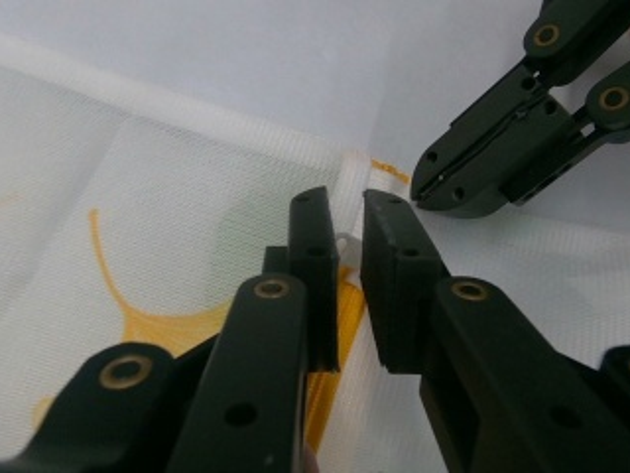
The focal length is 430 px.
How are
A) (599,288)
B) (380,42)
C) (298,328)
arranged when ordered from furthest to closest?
(380,42), (599,288), (298,328)

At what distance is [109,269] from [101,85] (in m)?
0.058

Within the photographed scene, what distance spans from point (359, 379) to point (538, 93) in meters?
0.079

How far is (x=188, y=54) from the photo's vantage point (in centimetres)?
13.8

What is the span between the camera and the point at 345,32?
0.151 meters

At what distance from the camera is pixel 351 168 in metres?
0.121

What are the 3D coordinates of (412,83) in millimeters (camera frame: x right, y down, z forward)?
(34, -52, 146)

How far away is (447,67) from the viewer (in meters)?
0.150

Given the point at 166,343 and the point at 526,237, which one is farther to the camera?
the point at 526,237

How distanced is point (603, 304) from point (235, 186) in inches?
4.29

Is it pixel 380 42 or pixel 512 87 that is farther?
pixel 380 42

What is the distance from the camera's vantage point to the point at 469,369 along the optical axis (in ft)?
0.169

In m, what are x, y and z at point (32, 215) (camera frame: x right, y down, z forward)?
(-0.074, -0.005, 0.110)

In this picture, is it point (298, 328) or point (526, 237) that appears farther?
point (526, 237)

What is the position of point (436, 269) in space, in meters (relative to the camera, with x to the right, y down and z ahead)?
(0.019, 0.005, 0.068)

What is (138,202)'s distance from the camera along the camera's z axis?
0.378ft

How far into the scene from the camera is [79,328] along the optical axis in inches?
4.02

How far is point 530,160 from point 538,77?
20 millimetres

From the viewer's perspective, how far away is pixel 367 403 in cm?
10.7

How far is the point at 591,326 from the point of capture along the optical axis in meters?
0.114

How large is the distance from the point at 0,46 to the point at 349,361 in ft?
0.456

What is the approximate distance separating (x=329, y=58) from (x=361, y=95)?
1.8 cm

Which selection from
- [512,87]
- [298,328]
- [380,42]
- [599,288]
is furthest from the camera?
[380,42]
